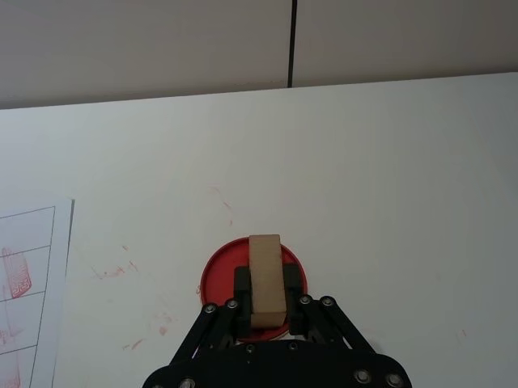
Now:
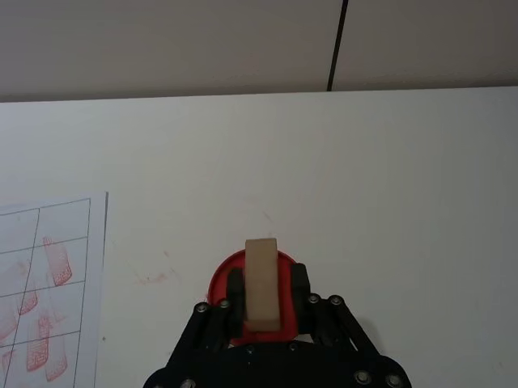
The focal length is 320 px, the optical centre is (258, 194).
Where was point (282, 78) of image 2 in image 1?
[245, 80]
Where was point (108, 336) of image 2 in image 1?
[68, 346]
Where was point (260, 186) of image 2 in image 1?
[226, 182]
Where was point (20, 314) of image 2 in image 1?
out of view
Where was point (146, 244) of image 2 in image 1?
[110, 248]
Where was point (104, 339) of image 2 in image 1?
[63, 349]
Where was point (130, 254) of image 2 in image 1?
[93, 259]
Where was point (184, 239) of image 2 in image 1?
[149, 240]
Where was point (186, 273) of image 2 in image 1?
[151, 274]
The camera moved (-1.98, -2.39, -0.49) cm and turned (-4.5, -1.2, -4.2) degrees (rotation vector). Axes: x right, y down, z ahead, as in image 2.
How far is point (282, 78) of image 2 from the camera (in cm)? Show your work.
Same point in image 1: (245, 80)
Lens distortion: small
With the camera's turn undone = (245, 80) rotated by (4.5, 1.2, 4.2) degrees = (261, 50)
Shift in y = 50 - 78 = -28 px
Pixels from centre = 50 - 194 = -144 px
Depth = (focal length * move down - pixels from centre * move ahead) / shift = (320 * (-2.39) - (-144) * (-0.49)) / (-28) = (-764.8 - 70.56) / (-28) = -835.36 / (-28) = 29.8 cm
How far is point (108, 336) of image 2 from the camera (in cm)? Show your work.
Same point in image 1: (68, 346)
Lens distortion: small
With the camera's turn undone = (68, 346) rotated by (4.5, 1.2, 4.2) degrees = (73, 301)
Shift in x = 73 - 108 = -35 px
Pixels from centre = 73 - 258 = -185 px
Depth = (focal length * move right - pixels from centre * move ahead) / shift = (320 * (-1.98) - (-185) * (-0.49)) / (-35) = (-633.6 - 90.65) / (-35) = -724.25 / (-35) = 20.7 cm
